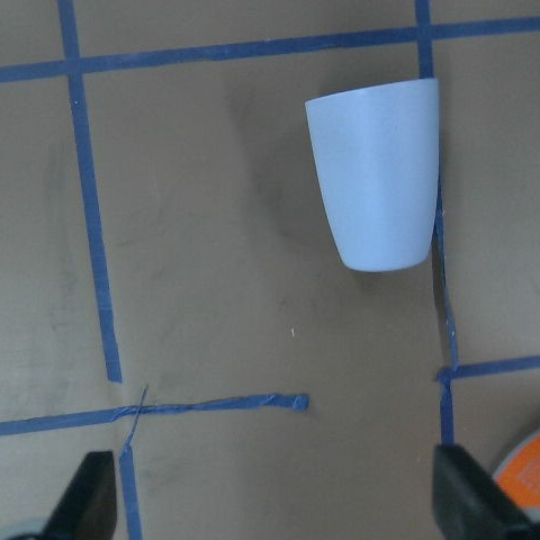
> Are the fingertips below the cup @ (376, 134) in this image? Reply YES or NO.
YES
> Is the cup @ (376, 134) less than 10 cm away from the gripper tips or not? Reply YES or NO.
NO
